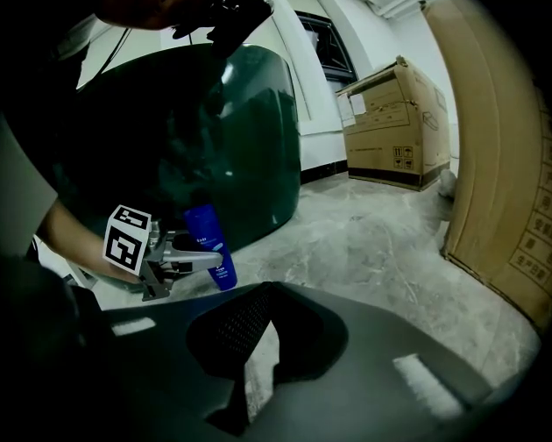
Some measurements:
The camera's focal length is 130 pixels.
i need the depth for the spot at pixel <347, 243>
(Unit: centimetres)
It's roughly 28.2 centimetres from the lens.
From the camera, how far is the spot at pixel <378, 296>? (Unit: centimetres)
The depth is 15.6 centimetres.
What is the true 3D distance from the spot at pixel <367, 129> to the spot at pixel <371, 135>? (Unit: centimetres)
Looks like 3.5 centimetres.
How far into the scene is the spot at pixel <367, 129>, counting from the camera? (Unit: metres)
Estimated at 0.478 metres.
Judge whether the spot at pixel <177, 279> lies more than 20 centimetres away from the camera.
yes
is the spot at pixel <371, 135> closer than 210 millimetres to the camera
no
